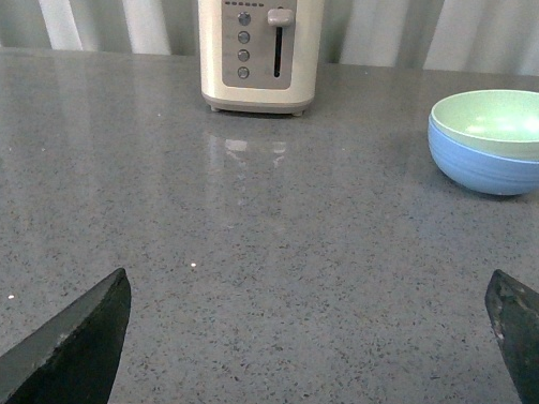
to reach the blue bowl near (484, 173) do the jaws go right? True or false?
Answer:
true
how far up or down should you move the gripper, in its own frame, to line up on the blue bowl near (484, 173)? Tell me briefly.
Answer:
The gripper should go 0.103 m down.
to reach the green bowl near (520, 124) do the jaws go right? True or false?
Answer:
true
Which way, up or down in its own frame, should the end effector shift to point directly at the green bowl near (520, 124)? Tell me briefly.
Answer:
The gripper should go down.
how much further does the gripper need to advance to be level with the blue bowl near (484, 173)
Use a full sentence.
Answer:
The blue bowl near (484, 173) lies ahead of the gripper tips, along the gripper axis, by 0.260 m.
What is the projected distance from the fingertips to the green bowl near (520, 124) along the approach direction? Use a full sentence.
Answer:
Ignoring sideways offset, the green bowl near (520, 124) is ahead of the fingertips along the gripper's pointing direction by 0.348 m.
